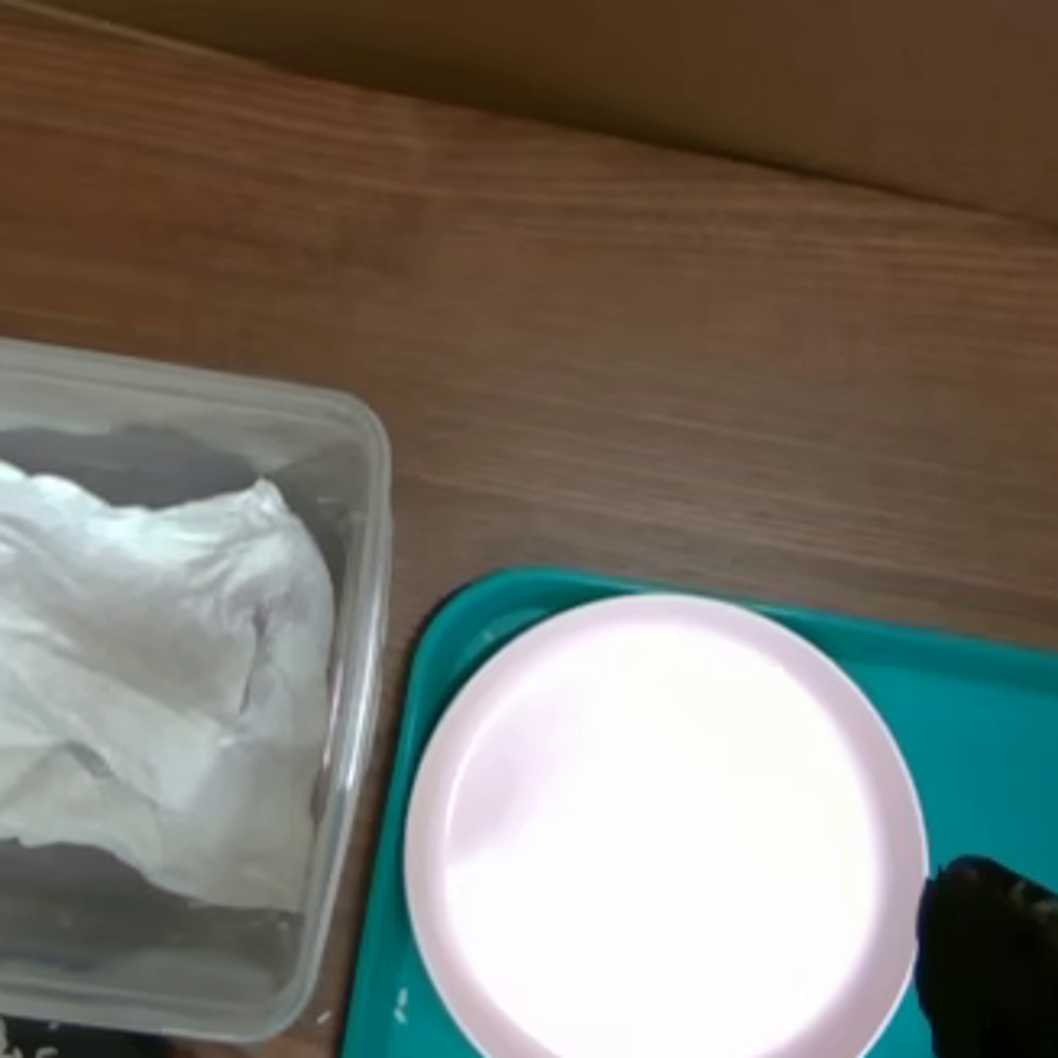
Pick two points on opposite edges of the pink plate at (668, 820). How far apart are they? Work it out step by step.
True span ≈ 18.8 cm
Edges: (406, 850), (923, 850)
Apparent span = 923 - 406 = 517 px
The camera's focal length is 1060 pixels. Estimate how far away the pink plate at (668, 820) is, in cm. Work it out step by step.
Depth = focal length * true span / apparent span = 1060 * 18.8 / 517 = 38.5 cm
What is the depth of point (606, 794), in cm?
39.6
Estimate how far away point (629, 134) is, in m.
0.448
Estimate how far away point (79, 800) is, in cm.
37.6
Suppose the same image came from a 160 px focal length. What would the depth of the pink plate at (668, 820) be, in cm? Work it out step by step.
Depth = focal length * true span / apparent span = 160 * 18.8 / 517 = 5.8 cm
